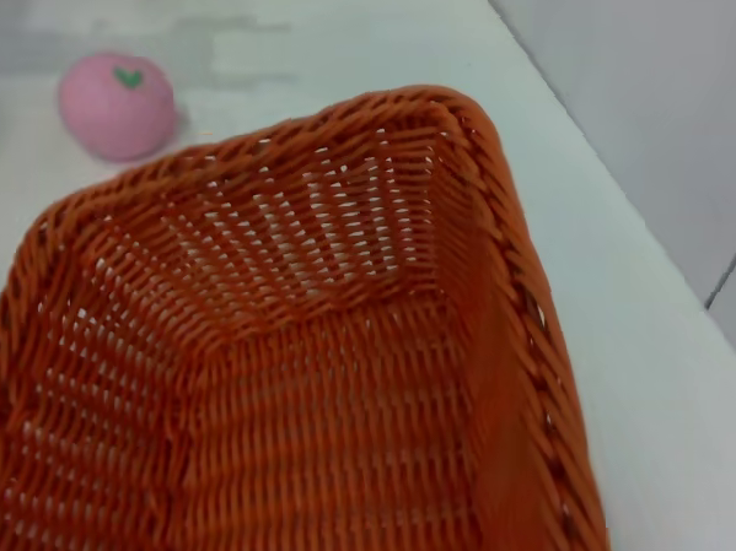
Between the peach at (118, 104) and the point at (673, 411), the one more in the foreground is the point at (673, 411).
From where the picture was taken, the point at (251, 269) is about 14.7 inches away.
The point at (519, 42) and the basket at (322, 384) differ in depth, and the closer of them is the basket at (322, 384).
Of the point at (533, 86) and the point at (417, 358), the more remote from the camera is the point at (533, 86).
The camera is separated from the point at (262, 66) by 21.8 inches.
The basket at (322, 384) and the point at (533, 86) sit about 11.8 inches from each other.
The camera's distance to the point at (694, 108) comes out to 15.6 inches.
